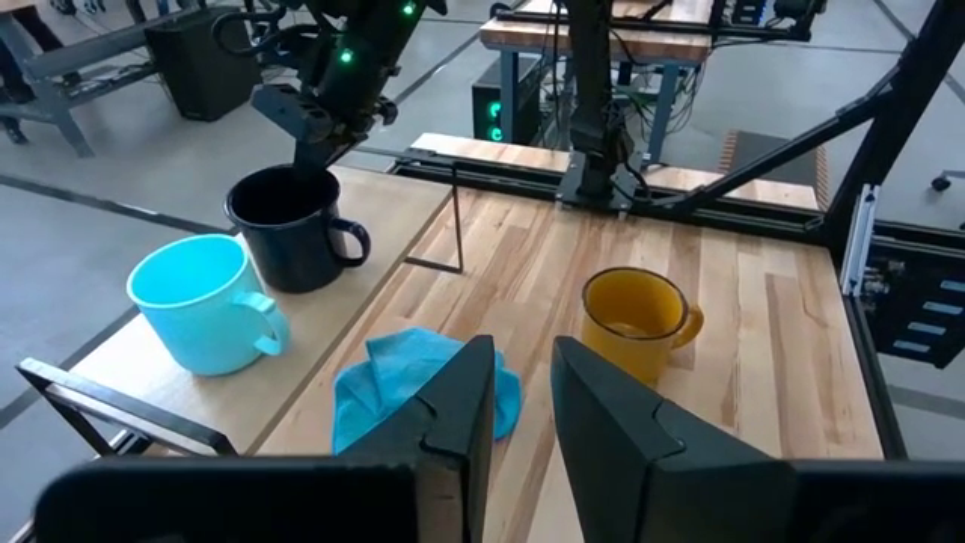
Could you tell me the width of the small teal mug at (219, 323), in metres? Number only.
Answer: 0.080
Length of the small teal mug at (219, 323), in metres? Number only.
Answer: 0.114
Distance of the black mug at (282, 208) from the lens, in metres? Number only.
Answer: 0.475
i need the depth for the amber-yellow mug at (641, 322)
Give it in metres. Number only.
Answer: 0.590
